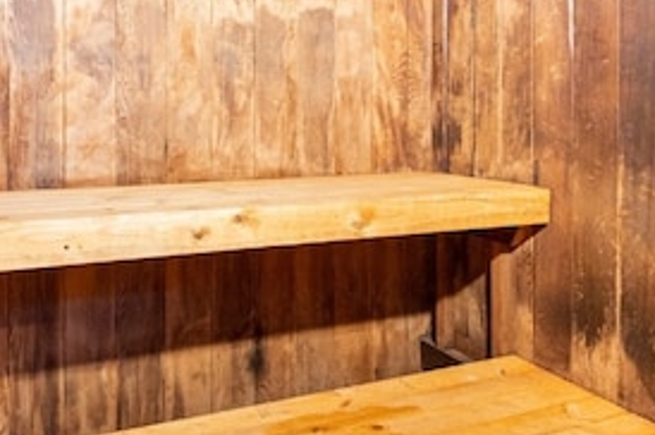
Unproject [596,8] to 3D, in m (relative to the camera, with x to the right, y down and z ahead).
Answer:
(0.64, -0.51, 1.48)

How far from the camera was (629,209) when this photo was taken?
1479 mm

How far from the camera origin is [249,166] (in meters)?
1.86

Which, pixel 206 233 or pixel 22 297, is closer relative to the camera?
pixel 206 233

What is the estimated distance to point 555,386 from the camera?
1.67 m

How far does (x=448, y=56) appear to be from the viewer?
6.52 feet

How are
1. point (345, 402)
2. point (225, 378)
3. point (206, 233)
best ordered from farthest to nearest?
point (225, 378), point (345, 402), point (206, 233)

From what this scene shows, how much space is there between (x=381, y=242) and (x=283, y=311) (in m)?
0.39

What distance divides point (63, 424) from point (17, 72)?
94cm

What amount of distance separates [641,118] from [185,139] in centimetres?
115

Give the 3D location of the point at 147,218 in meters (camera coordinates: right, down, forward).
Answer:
(-0.36, 0.00, 1.24)

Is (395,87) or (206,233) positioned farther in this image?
(395,87)

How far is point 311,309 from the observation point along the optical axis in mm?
2022

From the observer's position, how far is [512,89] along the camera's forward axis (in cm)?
175

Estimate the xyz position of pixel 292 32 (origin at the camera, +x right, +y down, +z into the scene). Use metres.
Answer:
(-0.11, -0.57, 1.85)

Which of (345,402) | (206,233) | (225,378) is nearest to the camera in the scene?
(206,233)

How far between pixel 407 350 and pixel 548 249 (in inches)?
26.3

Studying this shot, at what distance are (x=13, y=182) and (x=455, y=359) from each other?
138 cm

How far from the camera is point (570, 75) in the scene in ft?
5.15

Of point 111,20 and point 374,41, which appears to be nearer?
point 111,20

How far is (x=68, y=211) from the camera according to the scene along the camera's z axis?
125cm

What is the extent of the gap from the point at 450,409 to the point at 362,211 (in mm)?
504

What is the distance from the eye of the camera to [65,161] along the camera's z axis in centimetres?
162
